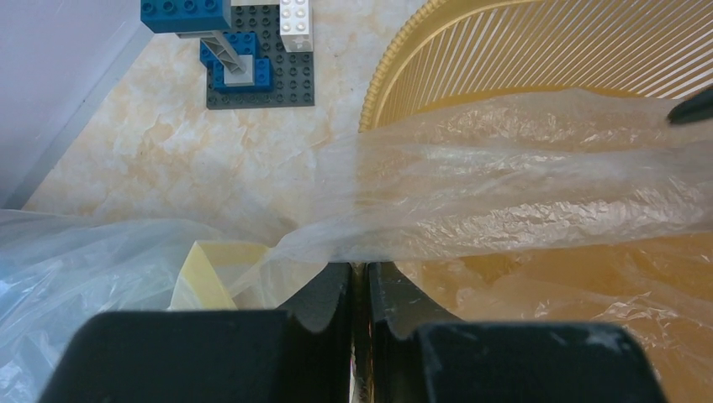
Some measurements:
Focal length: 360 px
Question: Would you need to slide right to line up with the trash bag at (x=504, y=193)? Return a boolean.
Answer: true

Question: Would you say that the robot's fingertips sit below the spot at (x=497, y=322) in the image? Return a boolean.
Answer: False.

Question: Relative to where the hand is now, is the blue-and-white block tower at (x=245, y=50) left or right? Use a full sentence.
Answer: Measured against the claw, the blue-and-white block tower at (x=245, y=50) lies left.

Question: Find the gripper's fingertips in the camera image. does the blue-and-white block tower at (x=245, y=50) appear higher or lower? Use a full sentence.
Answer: In the camera image, the blue-and-white block tower at (x=245, y=50) appears higher than the gripper's fingertips.

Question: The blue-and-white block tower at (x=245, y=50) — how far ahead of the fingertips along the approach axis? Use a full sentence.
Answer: The fingertips would come level with the blue-and-white block tower at (x=245, y=50) after a forward move of 31.4 cm.

